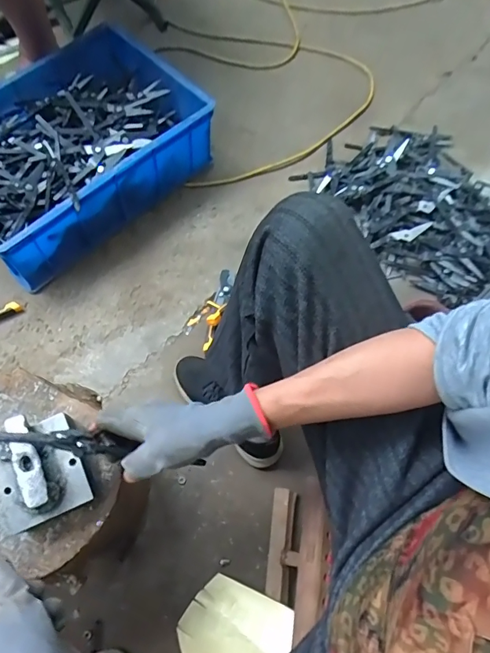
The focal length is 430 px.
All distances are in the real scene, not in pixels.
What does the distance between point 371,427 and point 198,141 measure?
0.715 meters

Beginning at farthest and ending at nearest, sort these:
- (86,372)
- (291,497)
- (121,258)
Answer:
(121,258) → (86,372) → (291,497)

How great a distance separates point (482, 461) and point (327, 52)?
105.8 cm

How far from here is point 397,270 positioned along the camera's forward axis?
92.2 centimetres

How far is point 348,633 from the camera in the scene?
34.8cm

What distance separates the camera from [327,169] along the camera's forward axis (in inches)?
39.25

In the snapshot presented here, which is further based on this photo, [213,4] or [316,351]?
[213,4]

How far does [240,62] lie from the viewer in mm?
1111

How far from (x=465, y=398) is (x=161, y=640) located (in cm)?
60.6

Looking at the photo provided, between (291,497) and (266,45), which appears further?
(266,45)

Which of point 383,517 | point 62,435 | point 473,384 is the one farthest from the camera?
point 383,517

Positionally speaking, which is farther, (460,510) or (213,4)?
(213,4)

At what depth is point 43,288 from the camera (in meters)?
0.843

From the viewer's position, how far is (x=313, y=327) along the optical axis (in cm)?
40.4

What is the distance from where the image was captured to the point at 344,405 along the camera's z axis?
0.371 meters

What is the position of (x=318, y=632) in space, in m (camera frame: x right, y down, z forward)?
(0.073, 0.303, 0.405)

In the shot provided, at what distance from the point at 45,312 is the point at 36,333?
0.046 m

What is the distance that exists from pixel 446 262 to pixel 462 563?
2.578ft

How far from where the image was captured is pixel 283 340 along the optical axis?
0.423m

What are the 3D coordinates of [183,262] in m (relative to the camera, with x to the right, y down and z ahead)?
(-0.128, -0.127, 0.896)

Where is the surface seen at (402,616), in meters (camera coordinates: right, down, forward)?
(0.094, 0.174, 0.249)

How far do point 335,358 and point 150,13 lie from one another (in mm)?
1171

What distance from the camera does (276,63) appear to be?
1.142m
